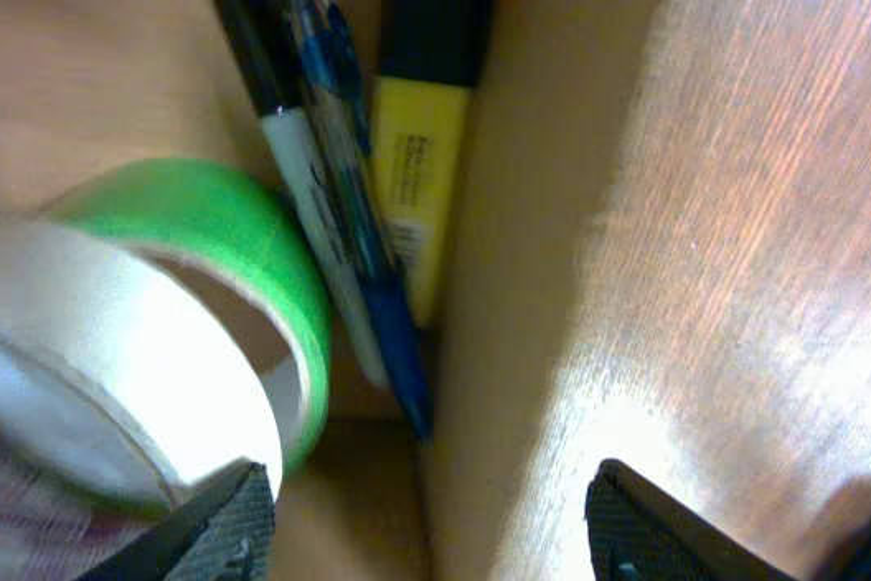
1. Someone told to hand over the left one of the pen at pixel (263, 50) and the yellow label at pixel (421, 108), as seen in this photo, gives the pen at pixel (263, 50). Was that wrong?
No.
2. Would the pen at pixel (263, 50) need a longer hook than the white tape roll at pixel (112, 378) to pull it in to the camera?
Yes.
3. If the yellow label at pixel (421, 108) were turned to face toward the white tape roll at pixel (112, 378), which way would it face in the image, right or left?
Left.
4. If a scanner moves across this frame left to right, which of the pen at pixel (263, 50) or the white tape roll at pixel (112, 378) gets scanned earlier?
The white tape roll.
5. Shifting the gripper to the camera's right: is that moving closer to the green tape roll at pixel (244, 273)?
No.
6. If you slide a card upward over the picture from the bottom, which of the yellow label at pixel (421, 108) or the green tape roll at pixel (244, 273) disappears later?
The yellow label.
